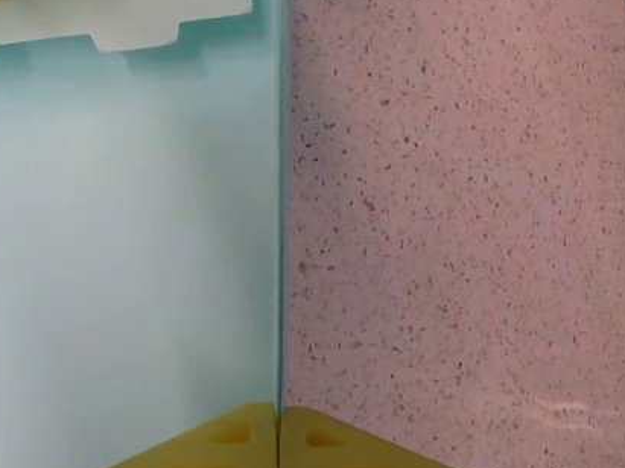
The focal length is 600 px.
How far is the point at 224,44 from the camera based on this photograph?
0.528 ft

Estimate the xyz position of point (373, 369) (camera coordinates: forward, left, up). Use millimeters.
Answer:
(259, -26, -58)

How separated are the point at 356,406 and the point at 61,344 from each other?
0.445 feet

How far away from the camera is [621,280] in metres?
0.40

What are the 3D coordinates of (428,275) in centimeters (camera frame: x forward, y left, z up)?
(28.2, -5.3, -1.9)

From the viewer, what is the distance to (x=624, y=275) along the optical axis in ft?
1.32

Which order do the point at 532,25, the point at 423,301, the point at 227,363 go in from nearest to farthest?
the point at 227,363 → the point at 423,301 → the point at 532,25

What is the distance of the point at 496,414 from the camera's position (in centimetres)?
31.4

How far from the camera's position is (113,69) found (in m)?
0.16

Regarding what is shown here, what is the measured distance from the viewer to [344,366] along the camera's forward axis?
0.817 ft

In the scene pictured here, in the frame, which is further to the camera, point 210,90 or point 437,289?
point 437,289

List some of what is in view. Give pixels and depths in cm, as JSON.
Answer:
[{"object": "card", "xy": [85, 303], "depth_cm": 15.7}]

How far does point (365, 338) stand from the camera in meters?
0.26

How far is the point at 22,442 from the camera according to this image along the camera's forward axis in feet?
0.51

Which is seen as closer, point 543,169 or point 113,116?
point 113,116

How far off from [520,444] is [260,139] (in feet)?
0.81

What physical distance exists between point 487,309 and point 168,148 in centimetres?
20.6

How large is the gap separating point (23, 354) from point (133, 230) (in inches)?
1.77
